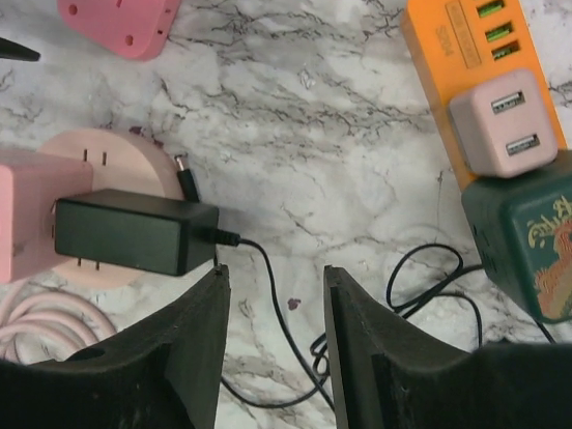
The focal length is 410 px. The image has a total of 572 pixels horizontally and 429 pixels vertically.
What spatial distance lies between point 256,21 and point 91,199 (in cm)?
14.1

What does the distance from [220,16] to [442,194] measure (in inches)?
6.80

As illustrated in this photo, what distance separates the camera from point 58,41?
0.27m

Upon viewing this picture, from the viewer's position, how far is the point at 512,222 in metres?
0.15

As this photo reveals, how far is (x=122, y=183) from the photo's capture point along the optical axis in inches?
9.63

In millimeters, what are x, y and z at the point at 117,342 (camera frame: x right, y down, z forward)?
(-34, 26, 82)

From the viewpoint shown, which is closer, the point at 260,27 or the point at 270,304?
the point at 260,27

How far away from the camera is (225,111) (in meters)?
0.26

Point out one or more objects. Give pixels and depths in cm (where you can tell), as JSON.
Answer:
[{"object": "small barrel connector", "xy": [183, 175], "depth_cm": 26.1}, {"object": "pale pink USB charger", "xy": [505, 122], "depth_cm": 16.1}, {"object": "thin black cable", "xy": [272, 294]}, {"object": "dark green block", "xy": [556, 231], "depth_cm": 14.9}, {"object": "orange power strip", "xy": [479, 56], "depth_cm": 19.9}, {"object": "black adapter", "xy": [126, 231], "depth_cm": 20.0}]

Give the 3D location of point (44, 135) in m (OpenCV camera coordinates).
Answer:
(-0.166, -0.054, 0.281)

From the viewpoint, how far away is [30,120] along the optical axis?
28.2 cm

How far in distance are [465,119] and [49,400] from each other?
7.11 inches

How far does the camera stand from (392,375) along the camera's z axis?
0.196 feet

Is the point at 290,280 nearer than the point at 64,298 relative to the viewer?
Yes

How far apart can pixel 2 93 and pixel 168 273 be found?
7.66 inches

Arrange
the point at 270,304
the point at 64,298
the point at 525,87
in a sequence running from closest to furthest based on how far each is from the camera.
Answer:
the point at 525,87 → the point at 270,304 → the point at 64,298

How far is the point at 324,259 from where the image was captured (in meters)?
0.26

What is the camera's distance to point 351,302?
0.10 m
